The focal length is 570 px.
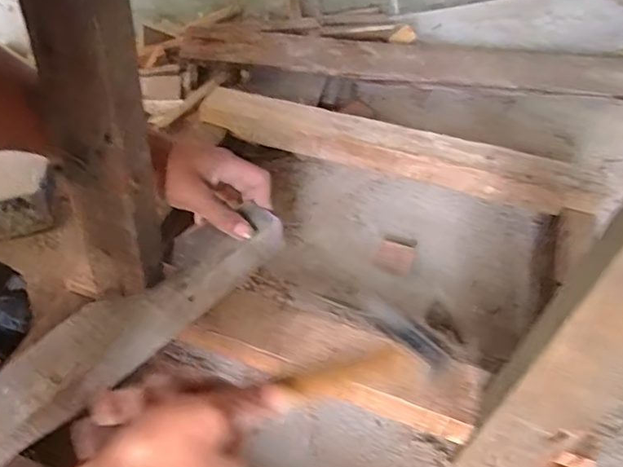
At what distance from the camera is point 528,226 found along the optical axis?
0.746 metres

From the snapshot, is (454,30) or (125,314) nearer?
(125,314)

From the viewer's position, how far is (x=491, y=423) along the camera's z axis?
1.458 feet

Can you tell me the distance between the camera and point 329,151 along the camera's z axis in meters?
0.729

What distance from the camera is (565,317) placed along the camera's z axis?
36.0cm

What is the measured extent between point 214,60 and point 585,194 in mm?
553

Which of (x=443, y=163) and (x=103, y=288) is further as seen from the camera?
(x=443, y=163)

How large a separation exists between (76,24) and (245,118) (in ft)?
1.355

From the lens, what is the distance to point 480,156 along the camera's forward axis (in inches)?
27.82

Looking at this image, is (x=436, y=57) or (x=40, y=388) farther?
(x=436, y=57)

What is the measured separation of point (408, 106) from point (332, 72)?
131 millimetres

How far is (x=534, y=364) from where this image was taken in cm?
39.0

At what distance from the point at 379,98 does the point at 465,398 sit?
55.3 centimetres

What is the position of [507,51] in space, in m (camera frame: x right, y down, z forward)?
(0.315, -0.296, 0.994)

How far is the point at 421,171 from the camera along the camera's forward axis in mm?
716

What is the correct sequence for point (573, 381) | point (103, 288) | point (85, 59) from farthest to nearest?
point (103, 288) > point (573, 381) > point (85, 59)

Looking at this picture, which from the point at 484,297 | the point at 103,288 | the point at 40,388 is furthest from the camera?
the point at 484,297

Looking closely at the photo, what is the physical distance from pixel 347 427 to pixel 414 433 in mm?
62

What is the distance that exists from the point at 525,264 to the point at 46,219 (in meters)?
0.581

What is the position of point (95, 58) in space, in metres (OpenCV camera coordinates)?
(-0.136, -0.111, 0.348)

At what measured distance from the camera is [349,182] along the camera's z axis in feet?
2.628

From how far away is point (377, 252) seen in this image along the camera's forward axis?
705mm

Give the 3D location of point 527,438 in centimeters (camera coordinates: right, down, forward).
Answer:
(15.8, 15.2, 44.1)
